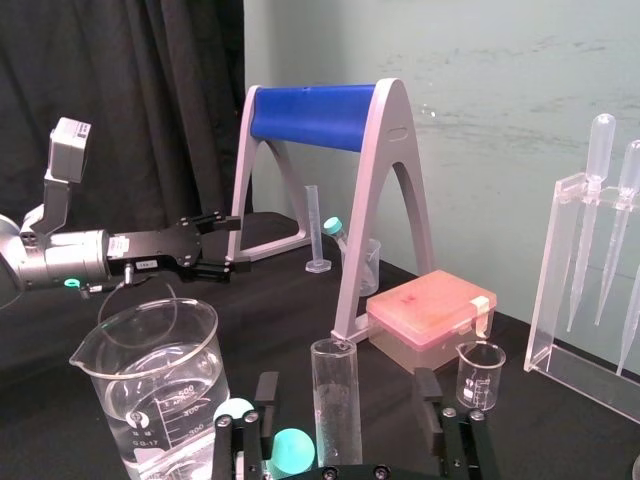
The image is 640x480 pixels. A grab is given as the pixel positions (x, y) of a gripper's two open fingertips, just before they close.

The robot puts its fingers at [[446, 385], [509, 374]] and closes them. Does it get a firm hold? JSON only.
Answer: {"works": true}

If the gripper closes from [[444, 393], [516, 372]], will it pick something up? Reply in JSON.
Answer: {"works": true}

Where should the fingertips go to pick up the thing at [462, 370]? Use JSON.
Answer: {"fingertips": [[442, 372], [514, 388]]}

